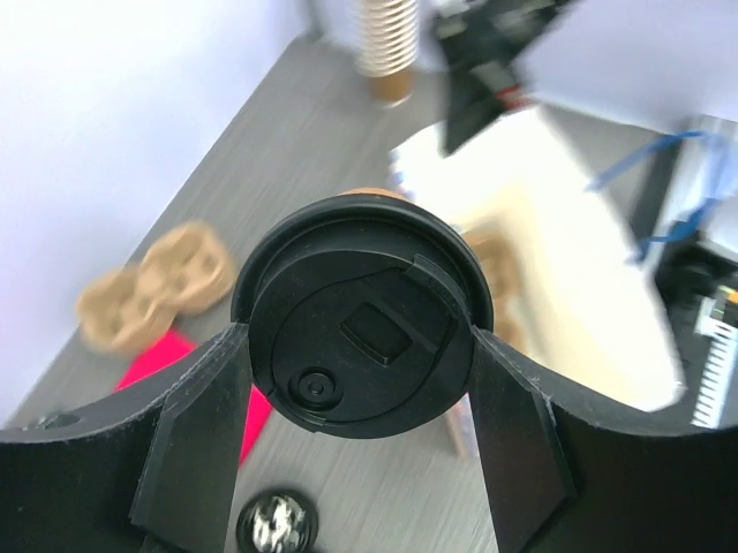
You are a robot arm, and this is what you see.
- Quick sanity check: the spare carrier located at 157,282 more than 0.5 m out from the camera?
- yes
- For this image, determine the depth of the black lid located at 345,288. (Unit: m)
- 0.134 m
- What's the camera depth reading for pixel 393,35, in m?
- 0.676 m
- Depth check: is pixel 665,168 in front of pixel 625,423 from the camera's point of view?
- no
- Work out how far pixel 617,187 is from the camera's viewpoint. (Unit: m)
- 0.697 m
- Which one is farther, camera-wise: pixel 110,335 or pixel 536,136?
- pixel 110,335
